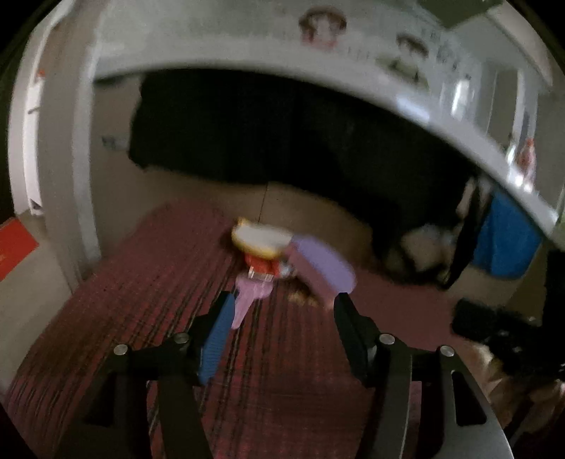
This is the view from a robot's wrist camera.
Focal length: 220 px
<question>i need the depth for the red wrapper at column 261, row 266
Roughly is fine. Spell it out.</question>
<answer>Twenty-nine centimetres</answer>
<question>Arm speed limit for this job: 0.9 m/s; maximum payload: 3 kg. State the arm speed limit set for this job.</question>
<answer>0.9 m/s</answer>
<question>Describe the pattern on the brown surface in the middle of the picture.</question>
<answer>Thin parallel stripes, like wood grain.</answer>
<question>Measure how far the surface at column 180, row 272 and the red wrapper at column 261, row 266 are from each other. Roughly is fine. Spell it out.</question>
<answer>Eleven centimetres</answer>
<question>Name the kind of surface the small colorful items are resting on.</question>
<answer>A brown, wood-look tabletop.</answer>
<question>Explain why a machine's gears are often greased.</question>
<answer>Grease reduces friction and wear between the gear teeth as they turn.</answer>
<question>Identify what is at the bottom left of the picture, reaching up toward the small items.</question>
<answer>It is a black gripper finger with a grey-blue pad at its tip.</answer>
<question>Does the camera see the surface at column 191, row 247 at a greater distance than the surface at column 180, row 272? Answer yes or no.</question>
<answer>Yes</answer>
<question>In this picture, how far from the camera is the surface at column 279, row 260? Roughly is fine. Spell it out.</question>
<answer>Thirty centimetres</answer>
